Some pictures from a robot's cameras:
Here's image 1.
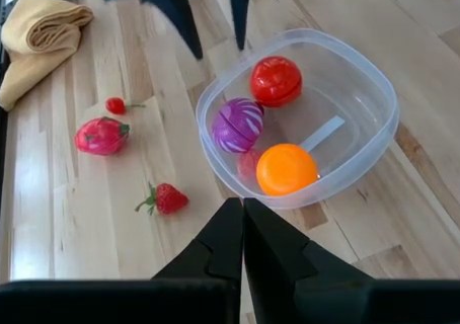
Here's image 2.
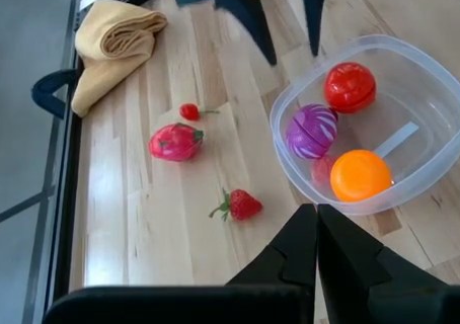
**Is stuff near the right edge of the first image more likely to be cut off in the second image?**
yes

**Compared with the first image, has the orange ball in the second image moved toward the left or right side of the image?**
right

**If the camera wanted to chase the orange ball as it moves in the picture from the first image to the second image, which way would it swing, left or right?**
right

